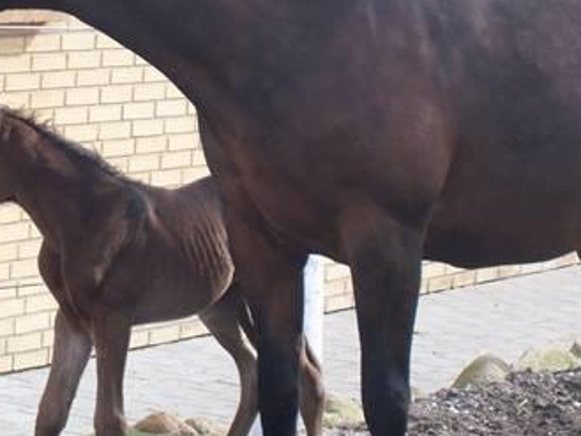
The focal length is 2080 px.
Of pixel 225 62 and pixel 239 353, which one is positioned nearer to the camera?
pixel 225 62

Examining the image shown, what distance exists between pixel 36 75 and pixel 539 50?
5004 millimetres

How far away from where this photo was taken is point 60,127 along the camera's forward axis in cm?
1096

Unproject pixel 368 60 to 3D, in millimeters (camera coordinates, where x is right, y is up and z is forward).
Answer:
(217, 441, 5855)

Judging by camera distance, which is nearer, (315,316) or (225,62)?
(225,62)

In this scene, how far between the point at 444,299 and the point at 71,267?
6.92 meters

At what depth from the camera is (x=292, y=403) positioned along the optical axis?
6.42 metres

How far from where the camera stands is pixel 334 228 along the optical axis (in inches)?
234

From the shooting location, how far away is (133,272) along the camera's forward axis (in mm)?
6926

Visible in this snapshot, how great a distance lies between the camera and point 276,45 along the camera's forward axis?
582cm

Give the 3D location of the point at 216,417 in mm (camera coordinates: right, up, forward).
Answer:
(-357, -961, 10018)

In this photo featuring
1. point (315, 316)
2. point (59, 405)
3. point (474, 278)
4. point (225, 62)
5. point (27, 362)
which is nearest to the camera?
point (225, 62)

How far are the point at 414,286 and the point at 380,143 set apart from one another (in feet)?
1.45

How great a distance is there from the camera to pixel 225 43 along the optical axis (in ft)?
19.1

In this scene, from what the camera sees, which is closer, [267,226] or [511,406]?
[267,226]

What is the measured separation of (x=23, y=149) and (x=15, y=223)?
388 cm

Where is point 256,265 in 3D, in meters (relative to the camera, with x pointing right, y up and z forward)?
(-0.10, -0.14, 6.29)

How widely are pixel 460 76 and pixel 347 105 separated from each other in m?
0.42

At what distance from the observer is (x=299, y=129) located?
5800 mm

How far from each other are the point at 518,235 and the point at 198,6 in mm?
1285

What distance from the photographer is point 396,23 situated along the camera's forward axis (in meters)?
5.93

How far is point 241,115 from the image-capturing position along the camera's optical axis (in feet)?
19.2

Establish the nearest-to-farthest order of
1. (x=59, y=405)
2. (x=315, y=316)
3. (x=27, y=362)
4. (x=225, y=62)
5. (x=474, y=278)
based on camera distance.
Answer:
1. (x=225, y=62)
2. (x=59, y=405)
3. (x=315, y=316)
4. (x=27, y=362)
5. (x=474, y=278)
